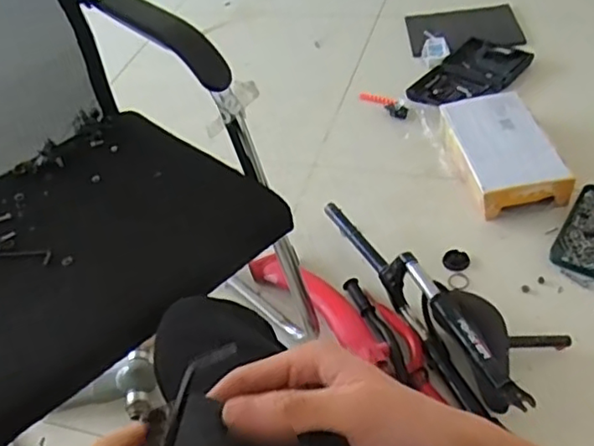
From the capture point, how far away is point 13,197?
929 millimetres

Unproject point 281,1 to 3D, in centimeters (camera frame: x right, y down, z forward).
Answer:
(-5.7, -78.9, 221.5)

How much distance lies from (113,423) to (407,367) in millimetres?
537

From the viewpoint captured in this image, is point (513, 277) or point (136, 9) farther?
point (513, 277)

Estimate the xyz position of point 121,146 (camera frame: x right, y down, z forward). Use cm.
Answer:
(-27.6, -12.0, 97.7)

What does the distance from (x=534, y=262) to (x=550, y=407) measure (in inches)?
12.82

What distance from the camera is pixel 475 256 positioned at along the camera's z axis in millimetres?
1320

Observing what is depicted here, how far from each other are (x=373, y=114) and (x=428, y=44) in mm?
345

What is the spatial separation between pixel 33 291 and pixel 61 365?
0.10 m

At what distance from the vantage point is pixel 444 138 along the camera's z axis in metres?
1.54

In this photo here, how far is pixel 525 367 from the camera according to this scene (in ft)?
3.63

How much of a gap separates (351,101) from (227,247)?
3.189ft

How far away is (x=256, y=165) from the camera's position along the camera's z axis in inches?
35.09

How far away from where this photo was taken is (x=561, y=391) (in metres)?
1.07

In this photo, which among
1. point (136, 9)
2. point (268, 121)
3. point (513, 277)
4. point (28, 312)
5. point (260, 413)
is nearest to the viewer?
point (260, 413)

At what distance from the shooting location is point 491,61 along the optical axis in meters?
1.69

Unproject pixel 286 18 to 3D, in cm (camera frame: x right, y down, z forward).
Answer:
(-3.3, -67.9, 206.0)

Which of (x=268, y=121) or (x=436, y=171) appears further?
(x=268, y=121)

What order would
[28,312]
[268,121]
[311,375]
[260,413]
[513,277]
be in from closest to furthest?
[260,413] → [311,375] → [28,312] → [513,277] → [268,121]

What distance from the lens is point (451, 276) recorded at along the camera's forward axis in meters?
1.26

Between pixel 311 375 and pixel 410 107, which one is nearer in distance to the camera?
pixel 311 375

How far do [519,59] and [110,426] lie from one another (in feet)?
4.38

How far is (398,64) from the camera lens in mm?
1784
